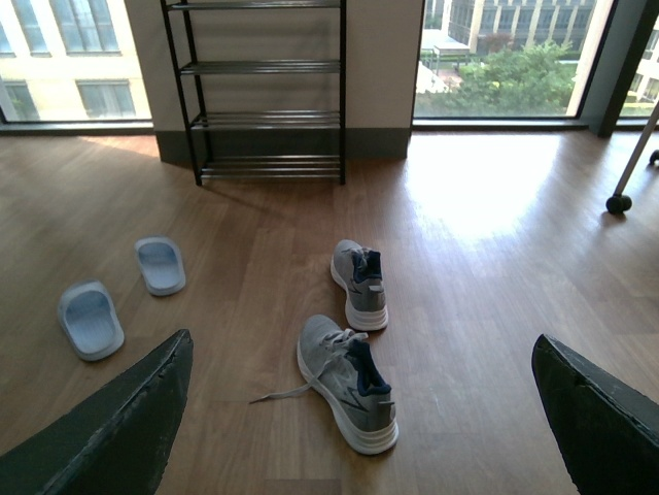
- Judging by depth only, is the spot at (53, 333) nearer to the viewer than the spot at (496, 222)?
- Yep.
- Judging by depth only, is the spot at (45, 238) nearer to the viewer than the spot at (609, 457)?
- Nope.
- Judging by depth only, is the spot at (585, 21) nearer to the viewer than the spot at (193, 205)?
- Nope.
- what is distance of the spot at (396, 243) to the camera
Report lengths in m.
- 1.04 m.
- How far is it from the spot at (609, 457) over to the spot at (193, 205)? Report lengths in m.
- 1.25 m.
